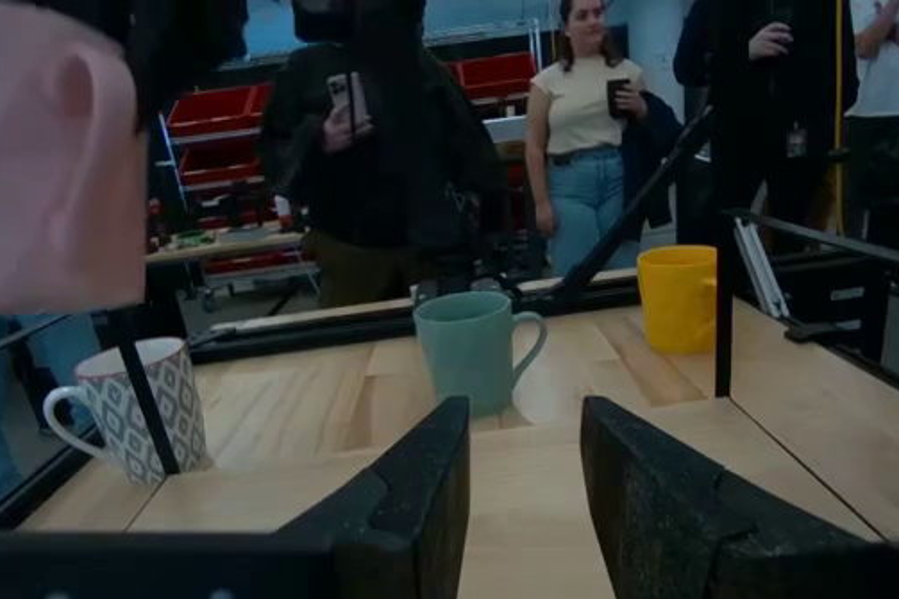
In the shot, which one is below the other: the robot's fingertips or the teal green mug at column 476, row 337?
The robot's fingertips.
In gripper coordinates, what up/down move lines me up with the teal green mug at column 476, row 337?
12.7cm down.
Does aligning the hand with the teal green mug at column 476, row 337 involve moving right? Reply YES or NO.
NO.
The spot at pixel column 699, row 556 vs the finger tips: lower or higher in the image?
Lower.
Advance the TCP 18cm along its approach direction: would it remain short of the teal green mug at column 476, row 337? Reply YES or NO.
YES.
